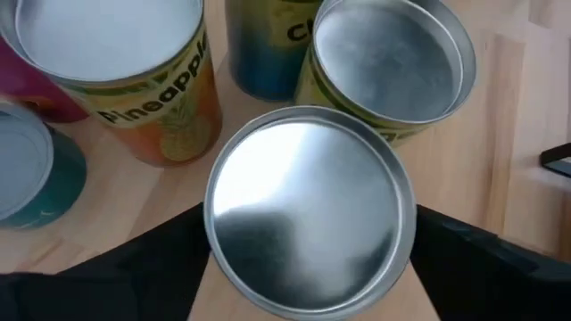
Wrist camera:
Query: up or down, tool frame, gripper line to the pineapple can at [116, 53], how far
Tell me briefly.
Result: Should be 2.2 inches up.
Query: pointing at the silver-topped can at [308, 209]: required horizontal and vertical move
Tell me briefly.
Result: About 0.1 inches left and 0.4 inches up.
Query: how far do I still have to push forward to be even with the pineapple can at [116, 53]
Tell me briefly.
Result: Still 0.5 inches.
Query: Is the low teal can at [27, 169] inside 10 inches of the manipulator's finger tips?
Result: Yes
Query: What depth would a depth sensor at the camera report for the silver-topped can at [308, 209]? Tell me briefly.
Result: Roughly 3.6 inches from the viewpoint.
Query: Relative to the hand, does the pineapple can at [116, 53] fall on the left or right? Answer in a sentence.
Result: It's left for the pineapple can at [116, 53].
